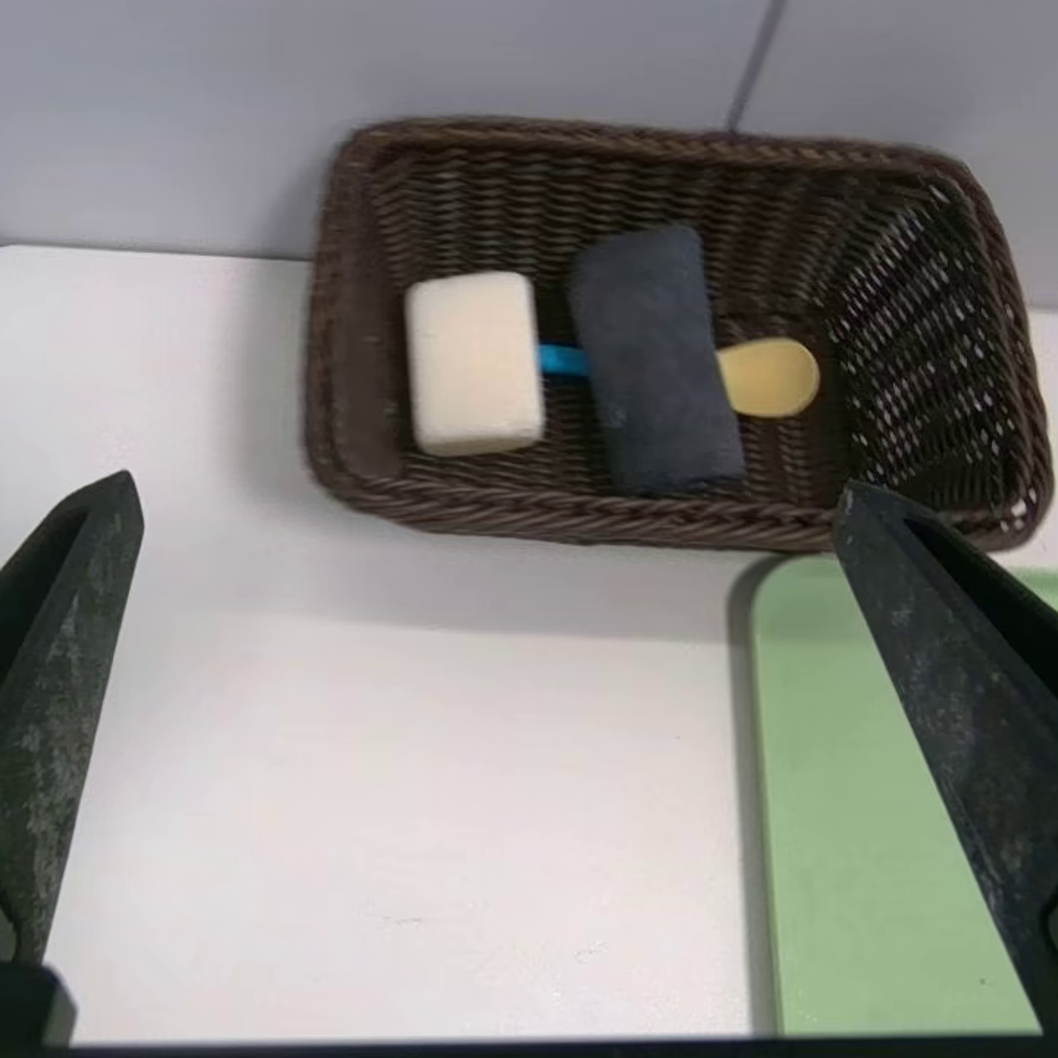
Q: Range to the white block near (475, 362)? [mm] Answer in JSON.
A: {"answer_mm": 460}
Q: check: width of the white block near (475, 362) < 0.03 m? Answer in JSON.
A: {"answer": false}
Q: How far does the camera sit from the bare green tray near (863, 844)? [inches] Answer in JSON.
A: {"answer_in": 15.9}
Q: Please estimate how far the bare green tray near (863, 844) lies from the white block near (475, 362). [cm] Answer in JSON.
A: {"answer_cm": 27.7}
